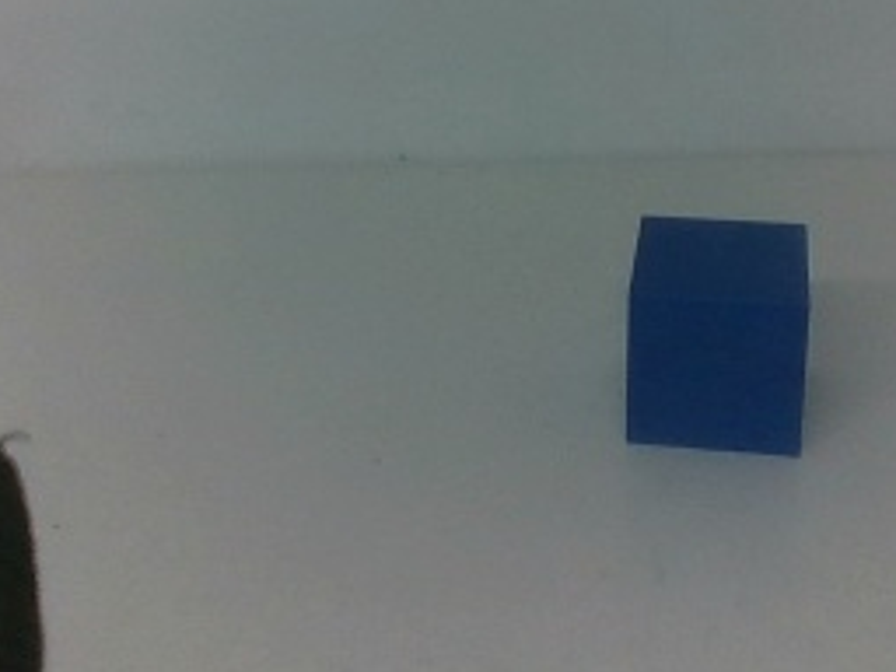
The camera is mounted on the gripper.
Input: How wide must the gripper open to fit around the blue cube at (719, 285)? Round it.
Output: 2 inches
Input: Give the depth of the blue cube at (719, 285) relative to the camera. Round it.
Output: 18 inches
